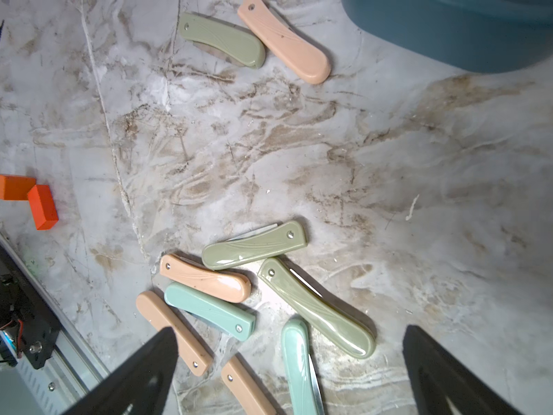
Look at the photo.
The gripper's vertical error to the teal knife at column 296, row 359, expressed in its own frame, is 4 in down.
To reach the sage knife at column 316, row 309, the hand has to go right.
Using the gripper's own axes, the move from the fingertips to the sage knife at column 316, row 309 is 1 in right, 2 in down and 2 in forward.
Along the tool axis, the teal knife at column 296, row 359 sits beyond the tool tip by 2 in.
